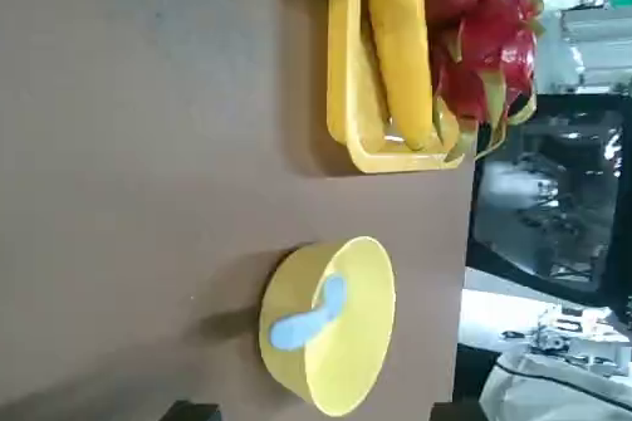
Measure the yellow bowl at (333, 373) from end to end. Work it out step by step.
Real size ≈ 9.7 cm
Edges: (309, 402), (342, 242)
Size in pixels = √((342 − 309)² + (402 − 242)²) = 163 px
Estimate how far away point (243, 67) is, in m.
0.268
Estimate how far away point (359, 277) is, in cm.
35.5
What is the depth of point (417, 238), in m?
0.525
